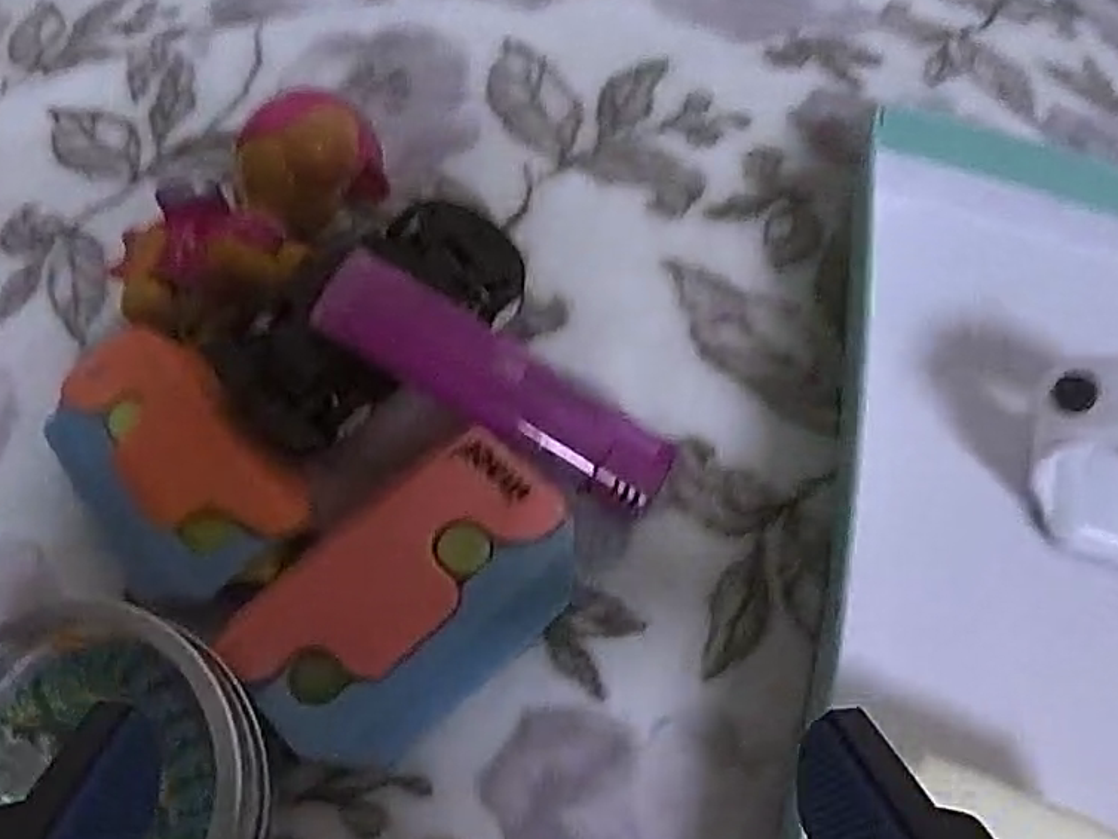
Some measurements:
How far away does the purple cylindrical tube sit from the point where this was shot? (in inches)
about 7.3 inches

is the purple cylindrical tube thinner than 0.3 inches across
no

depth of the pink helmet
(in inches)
about 8.4 inches

